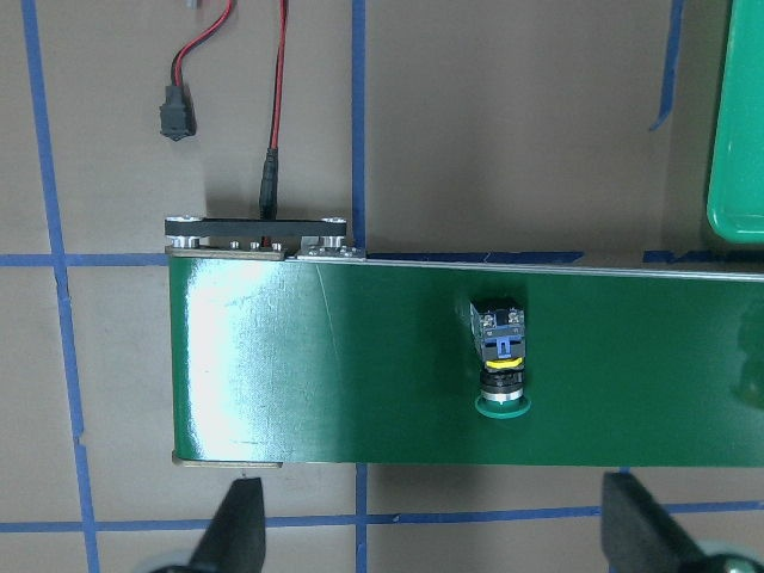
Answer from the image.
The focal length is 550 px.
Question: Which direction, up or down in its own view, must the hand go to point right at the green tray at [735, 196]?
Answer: Up.

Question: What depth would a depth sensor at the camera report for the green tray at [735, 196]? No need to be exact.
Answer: Roughly 45 cm.

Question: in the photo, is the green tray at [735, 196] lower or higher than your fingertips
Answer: Higher.

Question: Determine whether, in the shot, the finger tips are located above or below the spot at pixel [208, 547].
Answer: Above.

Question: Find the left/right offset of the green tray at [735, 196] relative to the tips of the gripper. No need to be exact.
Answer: Right: 27 cm.

